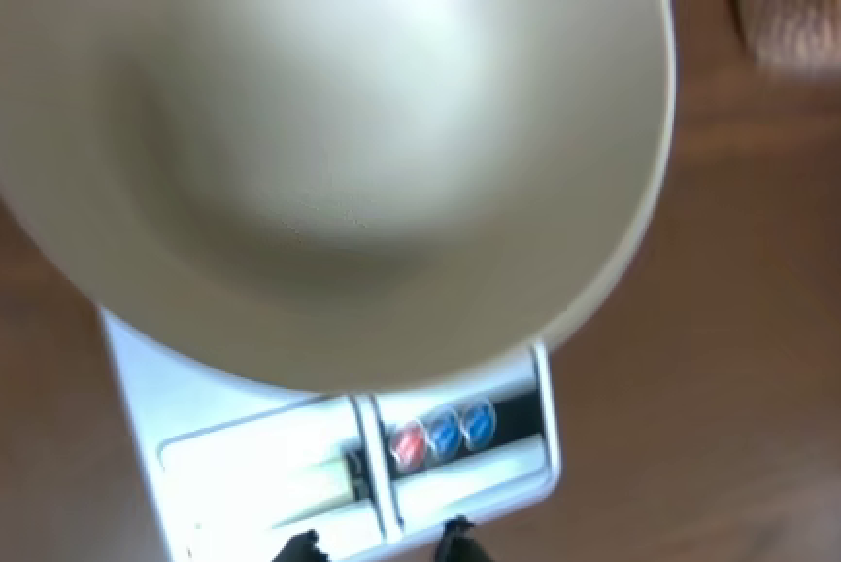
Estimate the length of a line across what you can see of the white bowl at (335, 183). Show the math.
Physical size ~ 14.4 cm
Opposite edges: (2, 195), (655, 195)
Size in the image = 655 - 2 = 653 px
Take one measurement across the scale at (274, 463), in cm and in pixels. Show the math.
Physical size ~ 15.1 cm
Opposite edges: (143, 465), (546, 356)
Size in the image = sqrt((546 - 143)**2 + (465 - 356)**2) = 417 px
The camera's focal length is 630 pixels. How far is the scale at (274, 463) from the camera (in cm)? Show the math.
Depth = focal length * physical size / size in the image = 630 * 15.1 / 417 = 22.8 cm
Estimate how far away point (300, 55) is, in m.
0.200
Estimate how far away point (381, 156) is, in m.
0.210
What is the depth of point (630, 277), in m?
0.282
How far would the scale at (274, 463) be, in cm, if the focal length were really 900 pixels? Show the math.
Depth = focal length * physical size / size in the image = 900 * 15.1 / 417 = 32.6 cm
